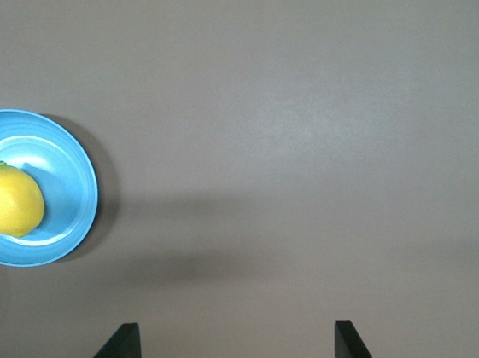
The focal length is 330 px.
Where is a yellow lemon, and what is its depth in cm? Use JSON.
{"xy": [13, 200], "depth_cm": 37.7}
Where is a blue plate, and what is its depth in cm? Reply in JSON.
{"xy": [71, 196], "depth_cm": 42.7}
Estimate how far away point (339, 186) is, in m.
0.448
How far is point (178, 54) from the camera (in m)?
0.418
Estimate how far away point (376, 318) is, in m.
0.476
